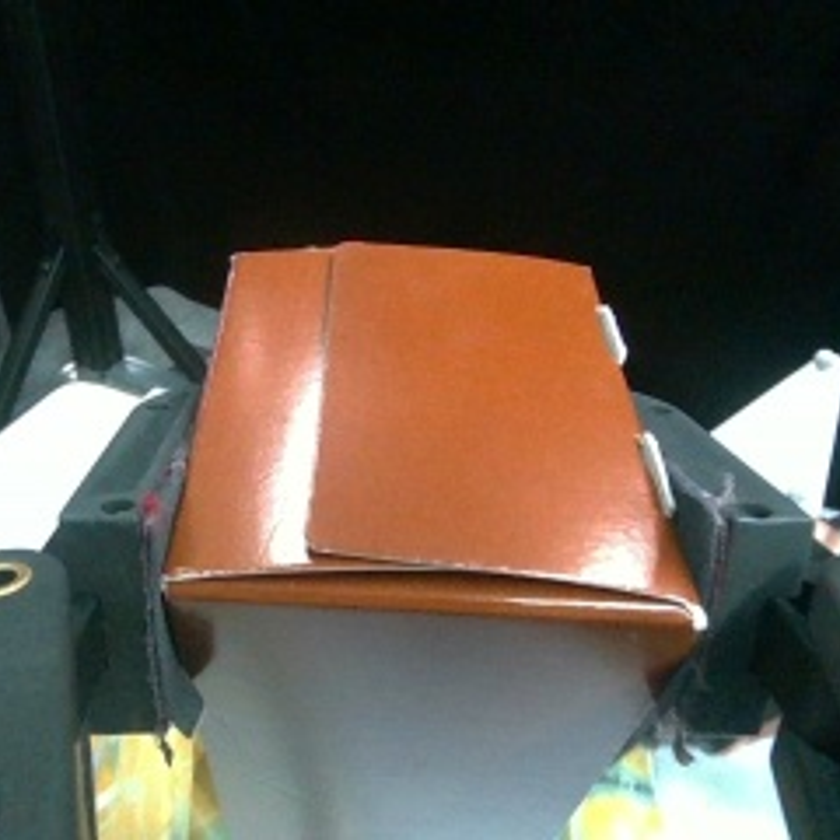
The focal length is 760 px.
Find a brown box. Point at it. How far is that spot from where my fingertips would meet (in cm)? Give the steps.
Where the fingertips would meet: pixel (393, 471), depth ≈ 11.4 cm
Brown box: pixel (435, 600), depth ≈ 7.4 cm
Ahead = object depth − fingertip depth = 7.4 − 11.4 = -4.0 cm
Right of the fingertips ≈ 0.1 cm
Down from the fingertips ≈ 1.0 cm
Straight-line distance = √(ahead² + right² + down²) = √((-4.0)² + 0.1² + 1.0²) = 4.1 cm
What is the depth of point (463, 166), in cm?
114.3
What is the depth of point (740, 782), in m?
0.377
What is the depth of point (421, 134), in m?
1.147
